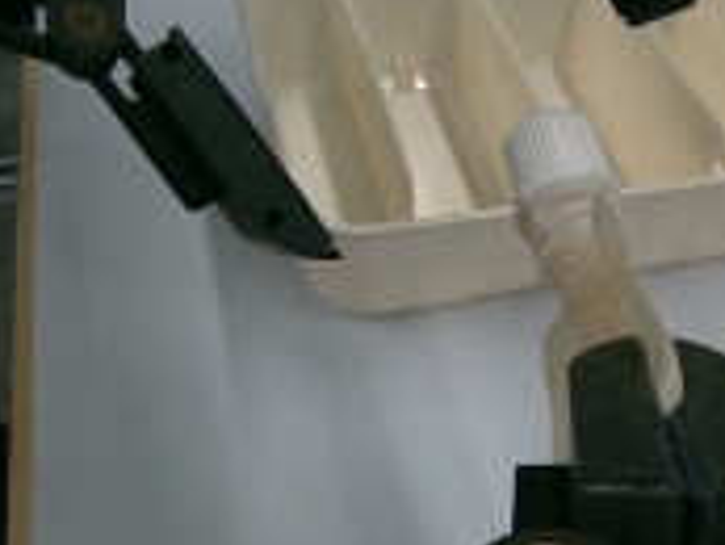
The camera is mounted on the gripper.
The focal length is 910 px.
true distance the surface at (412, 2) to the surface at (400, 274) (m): 0.137
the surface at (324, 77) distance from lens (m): 0.388
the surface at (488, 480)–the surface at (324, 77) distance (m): 0.191
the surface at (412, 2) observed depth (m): 0.380
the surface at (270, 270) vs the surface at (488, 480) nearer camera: surface at (488, 480)
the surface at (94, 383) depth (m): 0.302
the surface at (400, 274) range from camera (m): 0.297
